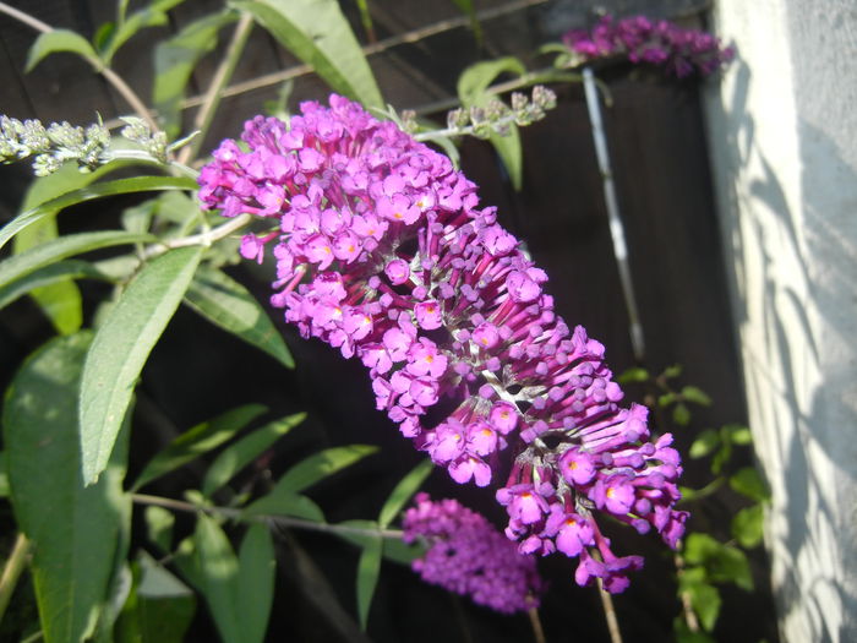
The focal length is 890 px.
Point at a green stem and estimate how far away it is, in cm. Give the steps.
Location: (261, 518)
Edges: (131, 499), (400, 538)
Size in pixels = sqrt((400 - 131)^2 + (538 - 499)^2) = 272 px
Actual size ≈ 10.7 cm
Depth = focal length * actual size / size in pixels = 890 * 10.7 / 272 = 35.0 cm
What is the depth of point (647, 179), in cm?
39.6
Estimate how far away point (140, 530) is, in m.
0.36
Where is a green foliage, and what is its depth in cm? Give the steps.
Location: (129, 352)
Edges: (85, 479), (178, 249)
Size in pixels = sqrt((178 - 85)^2 + (479 - 249)^2) = 248 px
Actual size ≈ 6.1 cm
Depth = focal length * actual size / size in pixels = 890 * 6.1 / 248 = 21.9 cm
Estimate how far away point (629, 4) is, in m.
0.36
